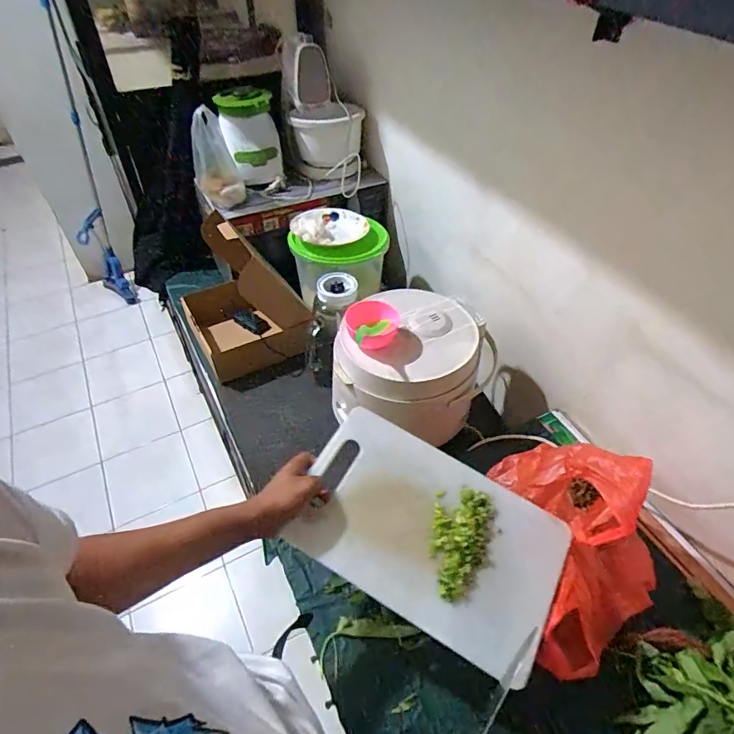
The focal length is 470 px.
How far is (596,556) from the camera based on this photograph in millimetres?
699

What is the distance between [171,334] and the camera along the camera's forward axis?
2.349 meters

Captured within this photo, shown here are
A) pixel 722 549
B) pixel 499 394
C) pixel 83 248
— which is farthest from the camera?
pixel 83 248

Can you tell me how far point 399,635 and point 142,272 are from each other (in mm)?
1380

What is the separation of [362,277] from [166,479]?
1.280m

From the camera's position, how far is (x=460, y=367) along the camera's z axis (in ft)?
2.793

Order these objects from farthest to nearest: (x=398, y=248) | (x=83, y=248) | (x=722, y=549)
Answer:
1. (x=83, y=248)
2. (x=398, y=248)
3. (x=722, y=549)

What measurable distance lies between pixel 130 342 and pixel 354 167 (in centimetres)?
167.8

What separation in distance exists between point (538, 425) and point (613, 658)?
435 mm

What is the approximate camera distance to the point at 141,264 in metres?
1.570

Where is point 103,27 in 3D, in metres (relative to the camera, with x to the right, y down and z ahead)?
(-0.975, -1.258, 1.737)

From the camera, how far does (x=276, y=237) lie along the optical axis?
129.6 centimetres

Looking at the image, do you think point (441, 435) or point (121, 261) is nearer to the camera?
point (441, 435)

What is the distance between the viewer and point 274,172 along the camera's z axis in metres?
1.264

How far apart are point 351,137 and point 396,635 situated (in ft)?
3.977

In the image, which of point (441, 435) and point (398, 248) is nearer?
point (441, 435)

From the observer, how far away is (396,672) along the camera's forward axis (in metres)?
0.685

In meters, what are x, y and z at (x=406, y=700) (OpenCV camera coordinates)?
(0.056, 0.472, 0.664)

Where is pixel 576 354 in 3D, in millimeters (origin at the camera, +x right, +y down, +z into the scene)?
(442, -27, 989)

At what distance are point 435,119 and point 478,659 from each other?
1.034 m

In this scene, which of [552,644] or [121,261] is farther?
[121,261]

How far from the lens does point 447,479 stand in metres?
0.691

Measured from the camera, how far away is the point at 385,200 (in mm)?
1378
